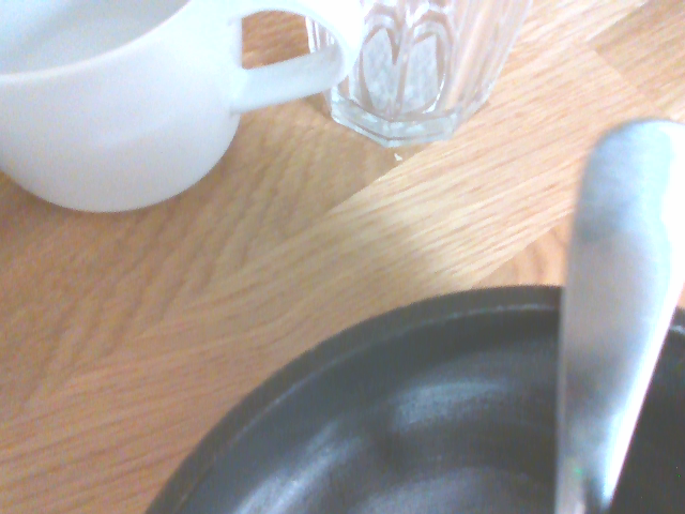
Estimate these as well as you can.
Which of the two, point (88,198) or point (279,110), is further from the camera?
point (279,110)

Which of the two, point (532,23) or point (152,195), is further from the camera?
point (532,23)

What depth would a depth sensor at the camera report for point (104,201)? [metres] Leave out the unit.
0.228

What is the Euclidean distance between point (192,432) and point (88,198)? [metres] Leave out the unit.
0.087

What depth would a depth sensor at the camera report for point (239,99)? [metres] Leave out the unit.
0.227

What depth does the camera see point (192,432) at? [metres] Leave out the unit.
0.209

